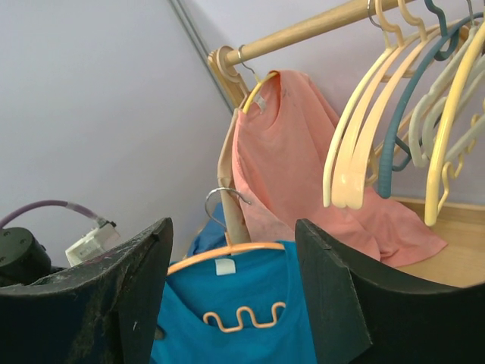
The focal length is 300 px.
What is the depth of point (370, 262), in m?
0.091
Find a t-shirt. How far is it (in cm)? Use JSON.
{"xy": [267, 278], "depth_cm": 37.3}
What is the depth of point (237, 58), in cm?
59.0
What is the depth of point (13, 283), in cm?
35.2
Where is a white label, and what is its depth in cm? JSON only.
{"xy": [224, 265], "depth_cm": 38.0}
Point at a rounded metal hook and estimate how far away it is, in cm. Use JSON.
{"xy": [221, 189], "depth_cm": 58.1}
